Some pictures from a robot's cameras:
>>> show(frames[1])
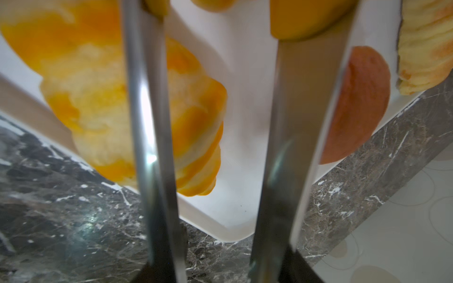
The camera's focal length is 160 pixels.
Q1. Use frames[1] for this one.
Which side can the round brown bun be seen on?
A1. right

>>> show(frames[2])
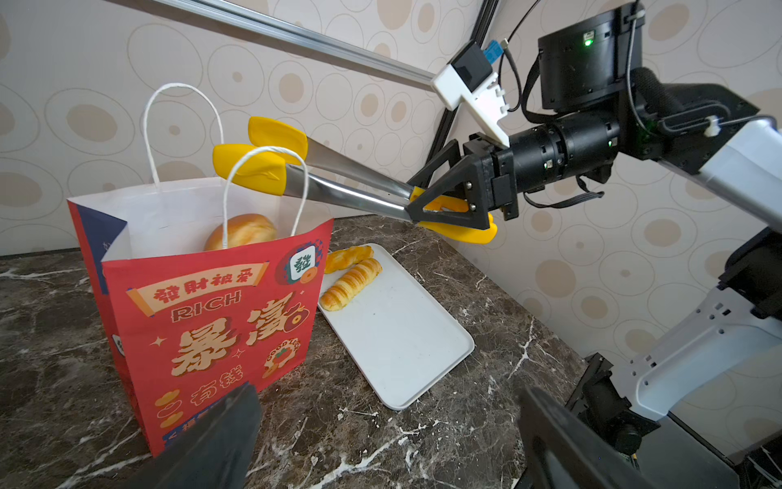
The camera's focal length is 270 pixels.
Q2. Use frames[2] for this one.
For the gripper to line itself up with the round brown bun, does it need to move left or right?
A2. left

